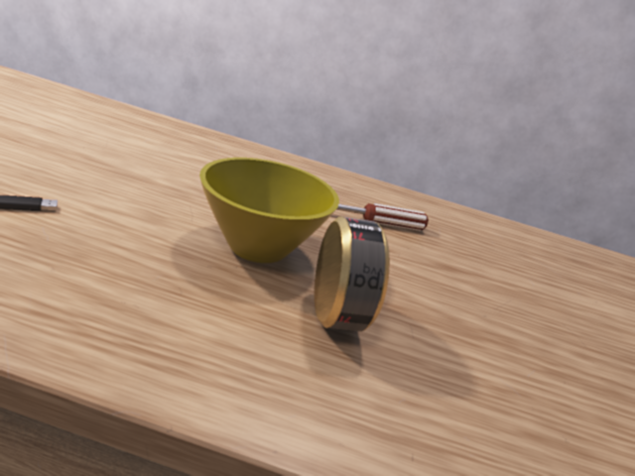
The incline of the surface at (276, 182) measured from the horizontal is 63°.
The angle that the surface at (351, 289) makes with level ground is 72°.
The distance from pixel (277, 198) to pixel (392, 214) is 15.0 cm.
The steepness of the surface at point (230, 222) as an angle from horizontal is 62°.
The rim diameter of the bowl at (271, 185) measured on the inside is 11.5 cm.
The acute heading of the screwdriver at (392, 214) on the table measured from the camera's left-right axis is 7°.
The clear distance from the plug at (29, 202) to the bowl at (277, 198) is 13.0 cm.
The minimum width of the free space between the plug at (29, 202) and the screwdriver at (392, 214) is 25.5 cm.
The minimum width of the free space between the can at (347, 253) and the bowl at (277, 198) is 1.2 cm.
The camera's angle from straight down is 63°.
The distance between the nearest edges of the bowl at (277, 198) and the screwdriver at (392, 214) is 6.9 cm.
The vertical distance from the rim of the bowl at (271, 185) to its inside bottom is 6.1 cm.
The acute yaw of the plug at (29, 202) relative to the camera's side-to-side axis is 19°.
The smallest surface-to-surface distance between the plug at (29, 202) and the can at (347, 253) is 23.4 cm.
